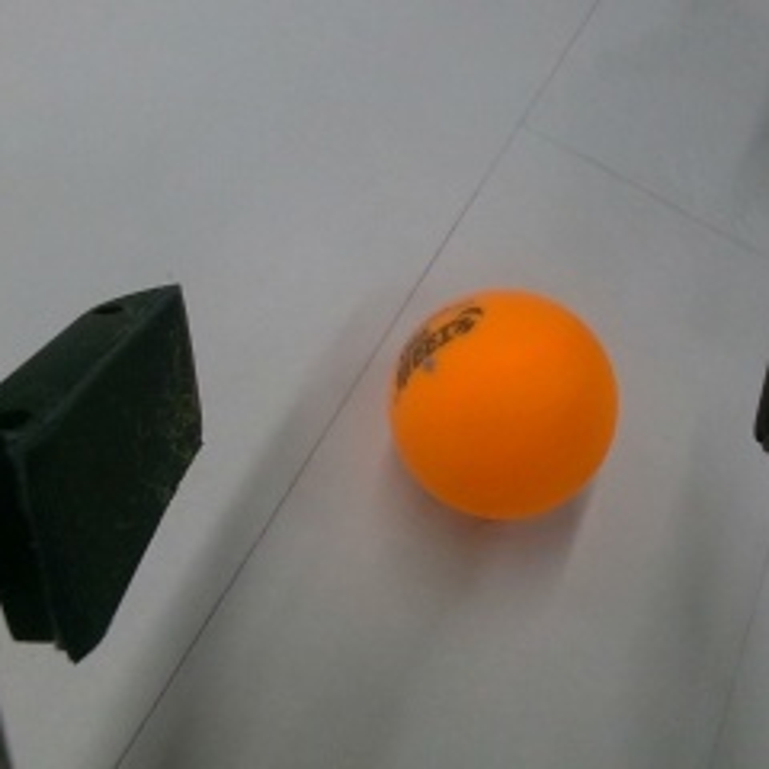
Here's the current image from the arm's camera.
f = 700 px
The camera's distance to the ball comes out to 11 cm.
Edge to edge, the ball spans 4 cm.
